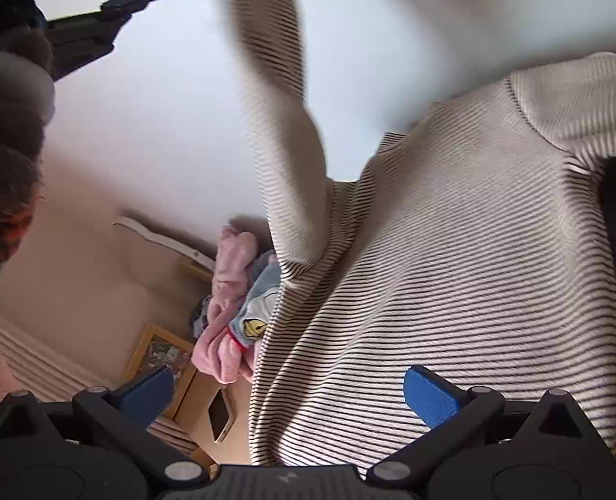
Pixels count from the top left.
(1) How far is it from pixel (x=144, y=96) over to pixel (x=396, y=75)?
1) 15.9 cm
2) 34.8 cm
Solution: 2)
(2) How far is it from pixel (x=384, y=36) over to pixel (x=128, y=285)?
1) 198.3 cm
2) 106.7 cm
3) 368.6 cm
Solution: 2)
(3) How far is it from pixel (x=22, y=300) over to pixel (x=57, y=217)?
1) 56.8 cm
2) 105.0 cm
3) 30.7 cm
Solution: 3)
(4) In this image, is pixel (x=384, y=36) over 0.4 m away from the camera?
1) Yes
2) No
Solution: 2)
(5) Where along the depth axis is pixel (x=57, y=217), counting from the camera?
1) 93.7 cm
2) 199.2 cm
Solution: 1)
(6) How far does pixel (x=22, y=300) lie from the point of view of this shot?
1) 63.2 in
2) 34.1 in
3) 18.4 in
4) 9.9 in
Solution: 2)
